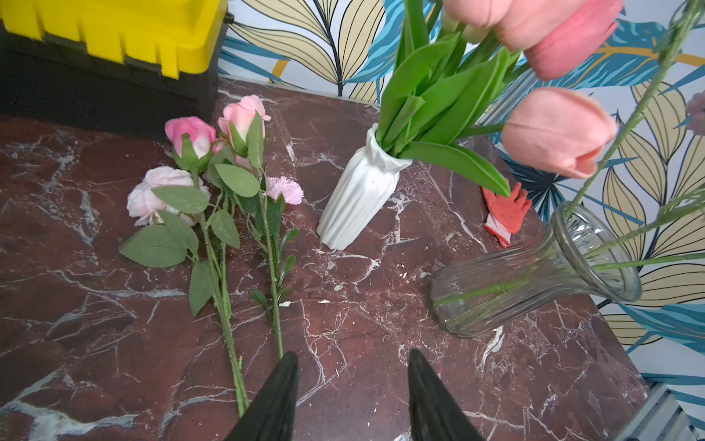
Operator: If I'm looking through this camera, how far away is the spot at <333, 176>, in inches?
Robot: The camera is 17.5in from the spot at <333, 176>.
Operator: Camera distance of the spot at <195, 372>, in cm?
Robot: 24.8cm.
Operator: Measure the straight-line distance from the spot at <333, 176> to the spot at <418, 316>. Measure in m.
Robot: 0.259m or so.
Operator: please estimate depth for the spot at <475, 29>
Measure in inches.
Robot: I'd estimate 5.3in.
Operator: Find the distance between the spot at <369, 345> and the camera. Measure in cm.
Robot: Roughly 32.7cm from the viewpoint.
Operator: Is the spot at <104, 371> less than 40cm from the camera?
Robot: Yes.
